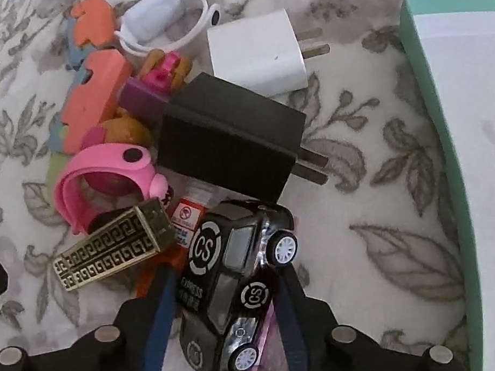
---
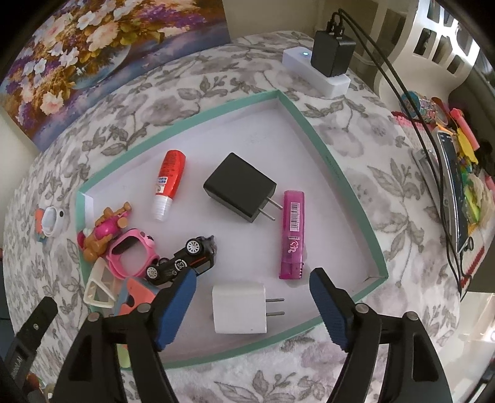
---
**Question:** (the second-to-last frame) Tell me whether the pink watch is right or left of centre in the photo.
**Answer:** left

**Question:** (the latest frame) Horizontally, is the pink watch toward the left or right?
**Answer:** left

